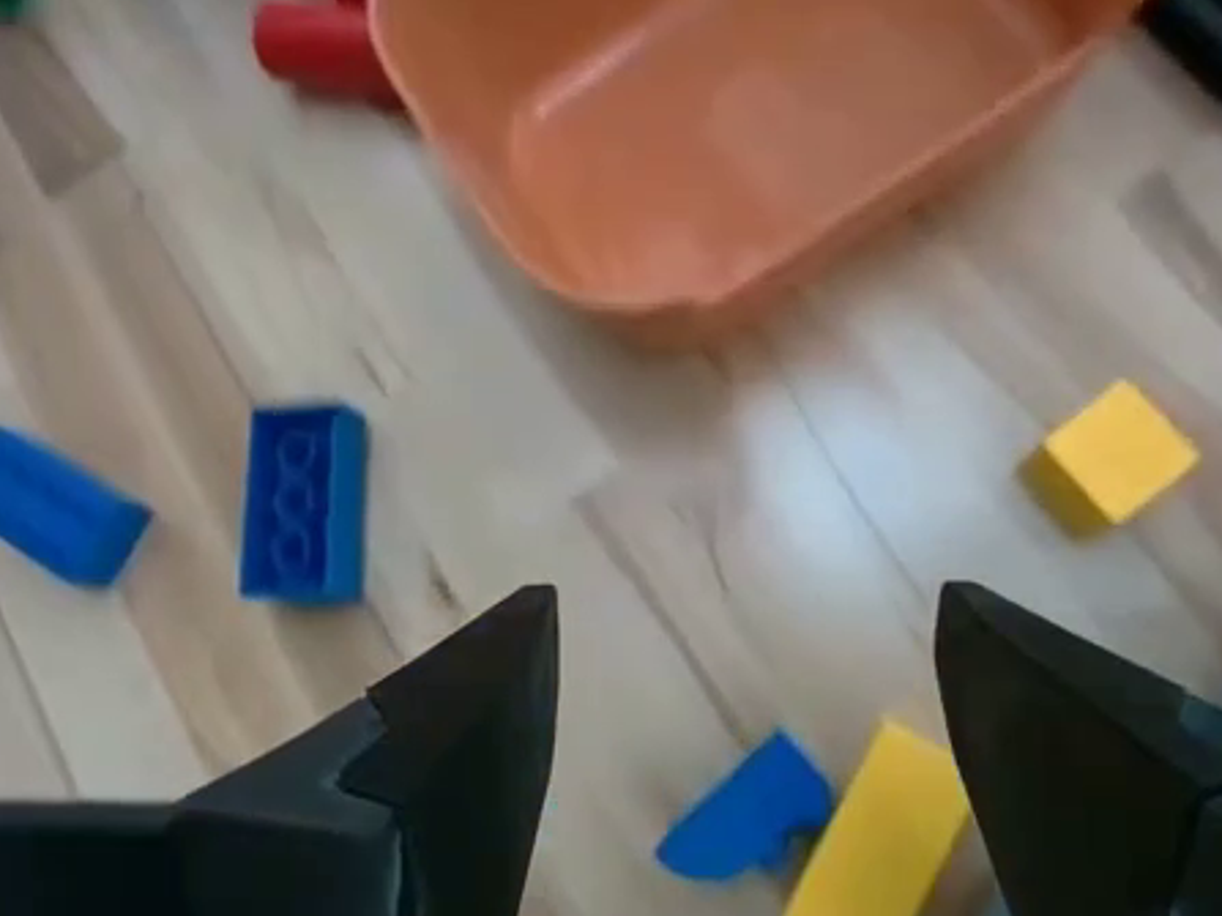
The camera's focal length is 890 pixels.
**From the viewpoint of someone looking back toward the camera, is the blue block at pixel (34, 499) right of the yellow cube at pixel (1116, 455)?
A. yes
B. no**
A

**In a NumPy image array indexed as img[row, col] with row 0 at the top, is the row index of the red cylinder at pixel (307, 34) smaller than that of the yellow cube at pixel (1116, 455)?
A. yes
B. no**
A

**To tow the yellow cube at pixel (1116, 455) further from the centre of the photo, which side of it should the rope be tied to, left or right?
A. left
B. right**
B

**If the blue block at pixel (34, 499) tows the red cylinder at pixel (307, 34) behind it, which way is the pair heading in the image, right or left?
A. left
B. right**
A

